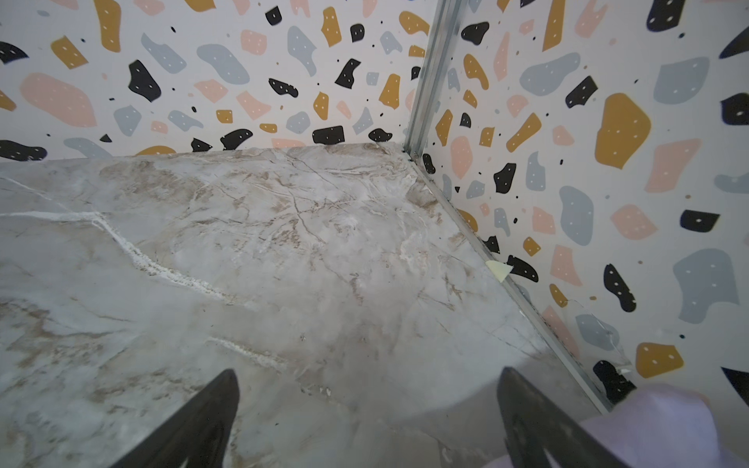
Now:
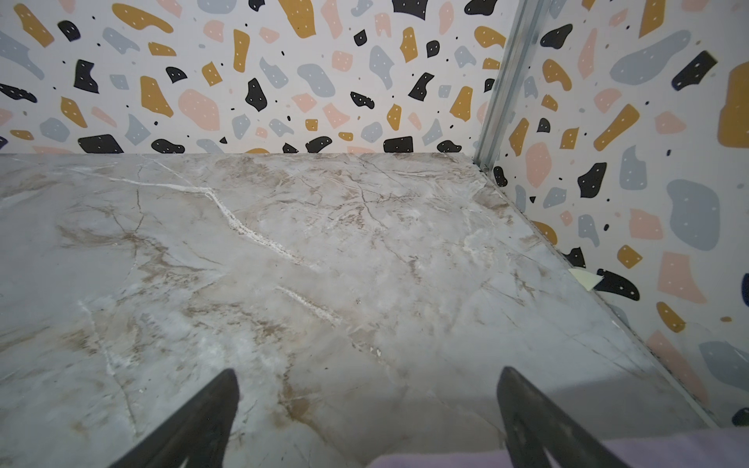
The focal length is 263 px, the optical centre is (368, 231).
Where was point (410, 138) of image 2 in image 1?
[340, 128]
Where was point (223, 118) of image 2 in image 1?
[100, 110]
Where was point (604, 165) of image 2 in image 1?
[514, 166]
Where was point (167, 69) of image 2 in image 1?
out of view
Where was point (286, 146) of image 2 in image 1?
[195, 142]
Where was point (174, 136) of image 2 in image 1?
[26, 136]
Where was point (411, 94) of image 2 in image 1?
[337, 81]
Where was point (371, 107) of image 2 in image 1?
[295, 95]
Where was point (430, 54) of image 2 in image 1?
[354, 38]
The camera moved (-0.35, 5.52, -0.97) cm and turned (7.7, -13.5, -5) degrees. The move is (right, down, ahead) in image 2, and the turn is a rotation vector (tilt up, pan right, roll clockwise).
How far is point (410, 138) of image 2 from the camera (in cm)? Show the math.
Same point in image 1: (340, 128)
Lens distortion: small
Corrected for the turn = (340, 128) rotated by (-7.7, 13.5, 5) degrees = (409, 167)
Parallax in y = 167 - 138 = 29 px
Pixels from centre = 167 - 231 = -64 px
Depth = (focal length · move down - pixels from centre · move ahead) / parallax = (263 · 5.52 - (-64) · (-0.97)) / 29 = (1451.76 - 62.08) / 29 = 1389.68 / 29 = 47.9 cm
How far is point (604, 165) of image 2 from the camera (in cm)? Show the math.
Same point in image 1: (514, 166)
Lens distortion: small
Corrected for the turn = (514, 166) rotated by (-7.7, 13.5, 5) degrees = (609, 212)
Parallax in y = 212 - 165 = 47 px
Pixels from centre = 212 - 231 = -19 px
Depth = (focal length · move down - pixels from centre · move ahead) / parallax = (263 · 5.52 - (-19) · (-0.97)) / 47 = (1451.76 - 18.43) / 47 = 1433.33 / 47 = 30.5 cm
